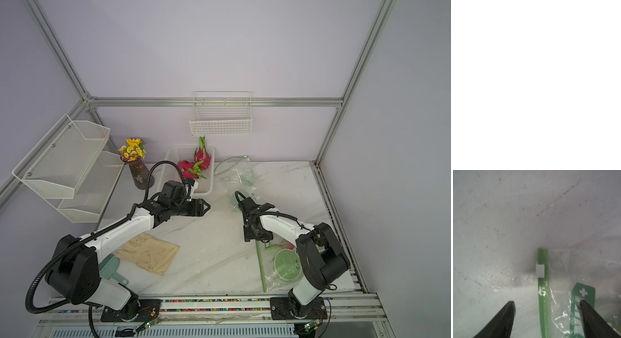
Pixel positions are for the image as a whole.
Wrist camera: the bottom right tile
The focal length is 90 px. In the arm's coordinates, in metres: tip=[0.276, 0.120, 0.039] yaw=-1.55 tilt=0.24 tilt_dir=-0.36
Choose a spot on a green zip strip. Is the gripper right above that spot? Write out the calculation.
Green zip strip: pixel (543, 309)
Where the gripper would land: (544, 288)
Error right in the picture ≈ -0.002 m
Error up in the picture ≈ -0.032 m
Picture right, in the arm's axes = (cos(yaw), sin(yaw)) = (cos(-1.55), sin(-1.55)) = (0.021, -1.000)
Picture up, in the arm's axes = (-sin(yaw), cos(yaw)) = (1.000, 0.021)
Move = error right × picture right + error up × picture up = -0.002 × (0.021, -1.000) + (-0.032) × (1.000, 0.021) = (-0.032, 0.001) m
New position = tip + move = (0.276, 0.120) + (-0.032, 0.001) = (0.244, 0.121) m
Length of the move = √((-0.032)² + 0.001²) = 0.032 m
Lined up (within 0.02 m)? 0.032 ≥ 0.02, so no
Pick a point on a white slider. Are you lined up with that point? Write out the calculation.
White slider: pixel (540, 271)
Where the gripper would land: (544, 288)
Error right in the picture ≈ -0.005 m
Error up in the picture ≈ 0.024 m
Picture right, in the arm's axes = (cos(yaw), sin(yaw)) = (cos(-1.55), sin(-1.55)) = (0.021, -1.000)
Picture up, in the arm's axes = (-sin(yaw), cos(yaw)) = (1.000, 0.021)
Move = error right × picture right + error up × picture up = -0.005 × (0.021, -1.000) + 0.024 × (1.000, 0.021) = (0.024, 0.006) m
New position = tip + move = (0.276, 0.120) + (0.024, 0.006) = (0.300, 0.126) m
Length of the move = √(0.024² + 0.006²) = 0.025 m
Lined up (within 0.02 m)? 0.025 ≥ 0.02, so no
